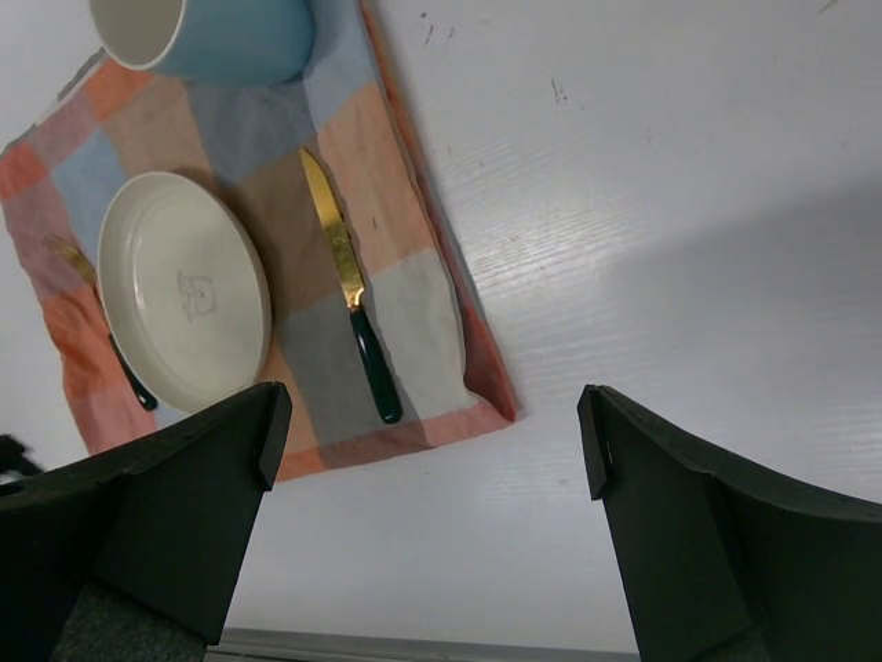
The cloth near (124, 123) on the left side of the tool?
Yes
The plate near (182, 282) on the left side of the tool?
Yes
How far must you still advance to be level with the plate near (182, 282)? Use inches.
9.3 inches
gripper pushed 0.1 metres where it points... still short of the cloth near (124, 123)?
Yes
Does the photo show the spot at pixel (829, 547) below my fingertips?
Yes
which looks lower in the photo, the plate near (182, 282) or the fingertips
The fingertips
